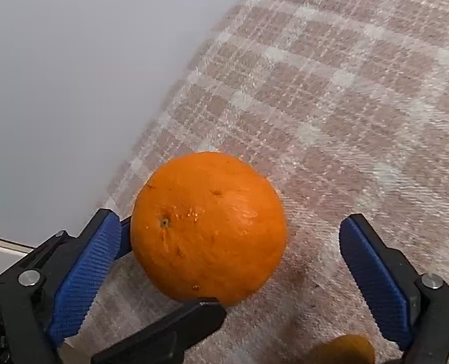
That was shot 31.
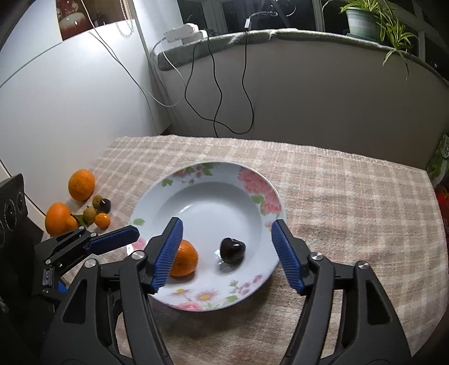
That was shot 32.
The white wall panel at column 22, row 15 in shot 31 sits 14.0cm from the camera.
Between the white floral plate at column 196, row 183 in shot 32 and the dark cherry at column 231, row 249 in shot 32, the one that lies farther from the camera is the white floral plate.
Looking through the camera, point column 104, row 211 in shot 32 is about 24.6cm away.
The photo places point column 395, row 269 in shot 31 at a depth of 7.7cm.
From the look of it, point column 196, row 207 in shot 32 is 21.6cm from the camera.
